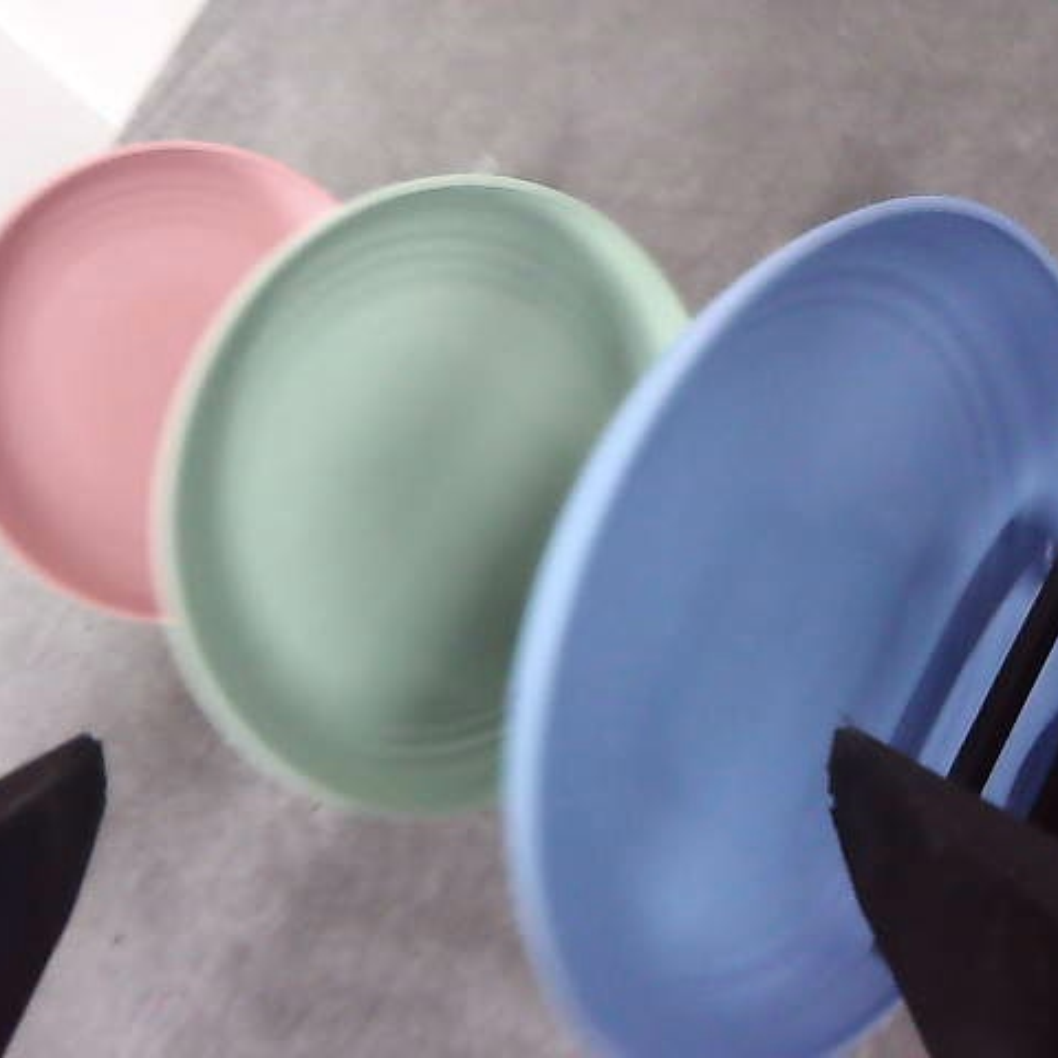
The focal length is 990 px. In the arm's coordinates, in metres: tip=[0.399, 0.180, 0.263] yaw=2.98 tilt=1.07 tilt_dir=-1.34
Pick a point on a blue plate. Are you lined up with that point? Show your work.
Blue plate: at (825, 620)
Where the gripper would land if lowered vertically: (873, 972)
Offset right in the picture ~ 0.018 m, ignoring height (the point only appears left of the landing spot because of the viewpoint)
Offset up in the picture ~ 0.069 m
Picture right, in the arm's axes = (cos(yaw), sin(yaw)) = (cos(2.98), sin(2.98)) = (-0.987, 0.161)
Picture up, in the arm's axes = (-sin(yaw), cos(yaw)) = (-0.161, -0.987)
Move = offset right * picture right + offset up * picture up = 0.018 * (-0.987, 0.161) + 0.069 * (-0.161, -0.987) = (-0.029, -0.065) m
New position = tip + move = (0.399, 0.180) + (-0.029, -0.065) = (0.370, 0.115) m
Length of the move = sqrt((-0.029)**2 + (-0.065)**2) = 0.071 m
Lined up (within 0.02 m)? 0.071 >= 0.02, so no
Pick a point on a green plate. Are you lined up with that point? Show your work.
Green plate: at (406, 483)
Where the gripper would land if lowered vertically: (873, 972)
Offset right in the picture ~ -0.095 m
Offset up in the picture ~ 0.143 m
Picture right, in the arm's axes = (cos(yaw), sin(yaw)) = (cos(2.98), sin(2.98)) = (-0.987, 0.161)
Picture up, in the arm's axes = (-sin(yaw), cos(yaw)) = (-0.161, -0.987)
Move = offset right * picture right + offset up * picture up = -0.095 * (-0.987, 0.161) + 0.143 * (-0.161, -0.987) = (0.071, -0.156) m
New position = tip + move = (0.399, 0.180) + (0.071, -0.156) = (0.470, 0.024) m
Length of the move = sqrt(0.071**2 + (-0.156)**2) = 0.171 m
Lined up (within 0.02 m)? 0.171 >= 0.02, so no
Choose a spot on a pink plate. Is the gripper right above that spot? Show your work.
Pink plate: at (98, 362)
Where the gripper would land if lowered vertically: (873, 972)
Offset right in the picture ~ -0.239 m
Offset up in the picture ~ 0.244 m
Picture right, in the arm's axes = (cos(yaw), sin(yaw)) = (cos(2.98), sin(2.98)) = (-0.987, 0.161)
Picture up, in the arm's axes = (-sin(yaw), cos(yaw)) = (-0.161, -0.987)
Move = offset right * picture right + offset up * picture up = -0.239 * (-0.987, 0.161) + 0.244 * (-0.161, -0.987) = (0.197, -0.279) m
New position = tip + move = (0.399, 0.180) + (0.197, -0.279) = (0.596, -0.099) m
Length of the move = sqrt(0.197**2 + (-0.279)**2) = 0.342 m
Lined up (within 0.02 m)? 0.342 >= 0.02, so no
